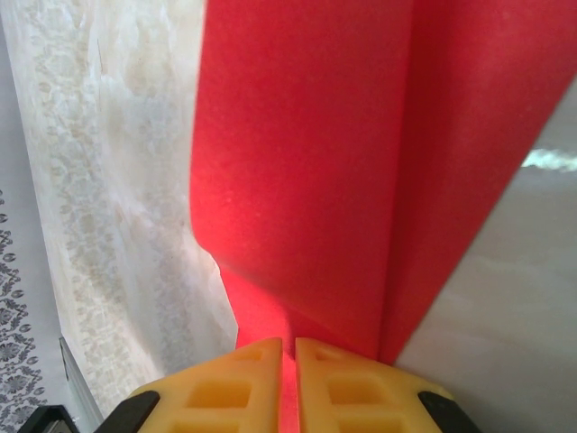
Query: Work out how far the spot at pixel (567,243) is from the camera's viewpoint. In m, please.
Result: The camera is 0.049 m from the spot at pixel (567,243).
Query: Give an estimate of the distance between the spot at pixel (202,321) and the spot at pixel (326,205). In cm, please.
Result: About 9.0 cm, straight-line.
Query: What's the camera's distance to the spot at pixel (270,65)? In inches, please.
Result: Approximately 3.3 in.
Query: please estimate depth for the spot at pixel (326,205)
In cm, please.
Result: Roughly 7.9 cm.
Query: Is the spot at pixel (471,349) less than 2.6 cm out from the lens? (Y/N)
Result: N
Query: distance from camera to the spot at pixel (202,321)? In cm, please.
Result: The camera is 14.4 cm from the spot at pixel (202,321).
